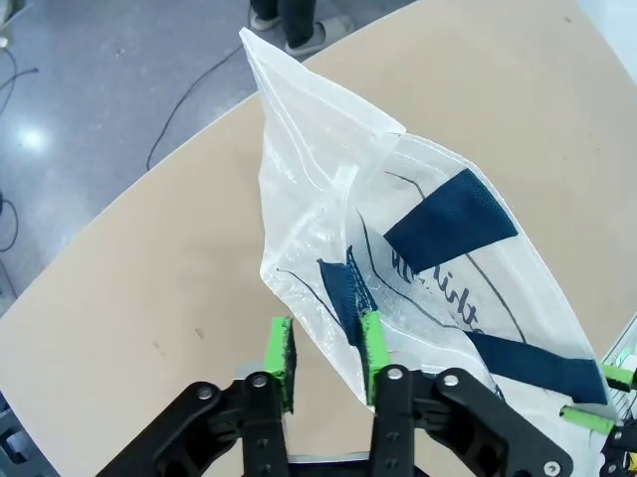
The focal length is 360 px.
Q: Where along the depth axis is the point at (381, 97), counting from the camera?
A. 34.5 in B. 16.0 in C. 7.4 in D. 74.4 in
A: B
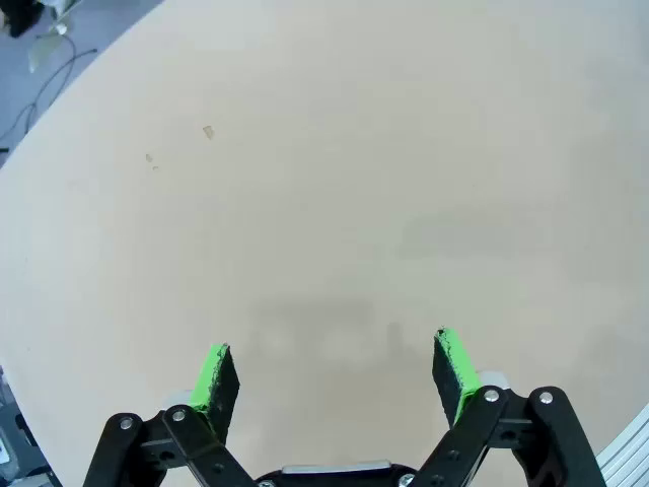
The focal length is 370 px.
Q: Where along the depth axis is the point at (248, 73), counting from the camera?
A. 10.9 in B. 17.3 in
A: A
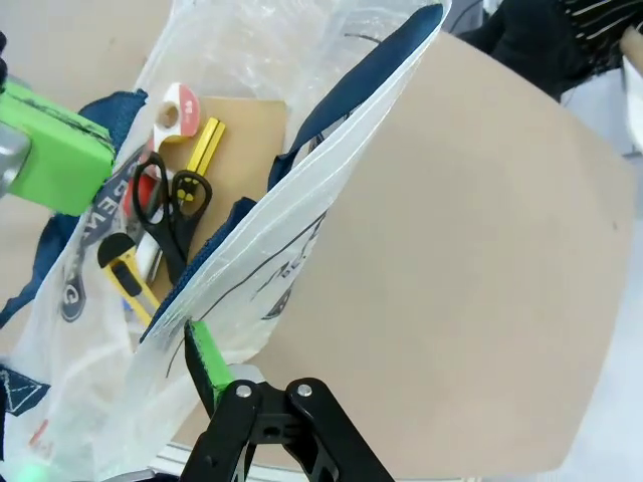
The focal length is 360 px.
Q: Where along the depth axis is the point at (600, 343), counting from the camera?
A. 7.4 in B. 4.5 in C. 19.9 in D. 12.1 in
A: D
